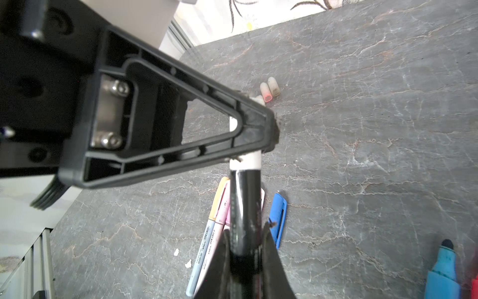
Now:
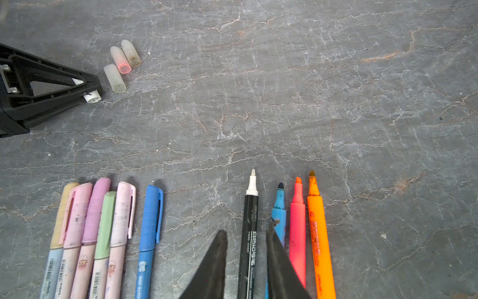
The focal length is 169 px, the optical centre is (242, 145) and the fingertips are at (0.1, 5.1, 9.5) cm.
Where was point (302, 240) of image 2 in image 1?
out of view
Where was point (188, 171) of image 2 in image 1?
[312, 190]
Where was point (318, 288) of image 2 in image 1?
out of view
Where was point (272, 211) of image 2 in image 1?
[429, 276]
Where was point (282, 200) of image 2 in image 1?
[452, 266]
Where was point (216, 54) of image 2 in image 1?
[352, 79]
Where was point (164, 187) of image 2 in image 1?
[287, 199]
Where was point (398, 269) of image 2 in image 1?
out of view
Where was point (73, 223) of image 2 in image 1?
[222, 206]
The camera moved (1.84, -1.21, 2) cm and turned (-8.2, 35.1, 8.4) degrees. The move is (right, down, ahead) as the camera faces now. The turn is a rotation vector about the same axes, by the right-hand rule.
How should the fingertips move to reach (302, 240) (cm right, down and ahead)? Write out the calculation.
In image 1: out of view, so can't triangulate
Depth ~ 16.1 cm
Right of the camera ~ 5.7 cm
Down from the camera ~ 8.4 cm
Offset = (right, down, depth) - fingertips = (5.7, 8.4, 16.1) - (0.1, 5.1, 9.5) = (5.6, 3.3, 6.6) cm
Is that point where the fingertips would close? no
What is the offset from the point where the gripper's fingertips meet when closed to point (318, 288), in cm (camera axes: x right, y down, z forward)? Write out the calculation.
In image 1: out of view, so can't triangulate
Depth ~ 15.0 cm
Right of the camera ~ 6.7 cm
Down from the camera ~ 11.9 cm
Offset = (right, down, depth) - fingertips = (6.7, 11.9, 15.0) - (0.1, 5.1, 9.5) = (6.6, 6.8, 5.5) cm
Is that point where the fingertips would close? no
